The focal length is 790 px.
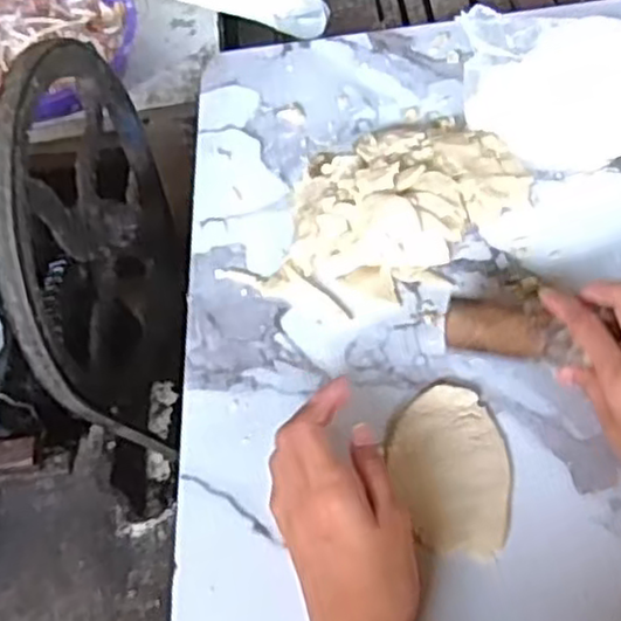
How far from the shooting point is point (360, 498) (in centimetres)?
41.7

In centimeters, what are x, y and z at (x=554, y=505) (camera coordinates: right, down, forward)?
(13.9, 10.9, 44.3)

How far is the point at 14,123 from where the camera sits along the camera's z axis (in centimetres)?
48.7

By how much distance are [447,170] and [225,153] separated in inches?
7.20

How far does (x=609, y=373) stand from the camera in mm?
404

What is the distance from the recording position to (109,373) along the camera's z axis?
0.594 meters

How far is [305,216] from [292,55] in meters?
0.190

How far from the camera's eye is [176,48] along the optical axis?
0.995m

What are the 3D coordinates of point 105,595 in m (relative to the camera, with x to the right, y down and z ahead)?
(-0.154, 0.224, 0.720)

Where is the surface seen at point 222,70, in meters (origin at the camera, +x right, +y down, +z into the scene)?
(-0.069, -0.201, 0.669)

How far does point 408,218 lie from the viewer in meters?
0.501

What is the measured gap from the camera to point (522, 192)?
52.9 cm

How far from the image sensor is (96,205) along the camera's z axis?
591 mm

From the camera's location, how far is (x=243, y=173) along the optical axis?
60.7 centimetres
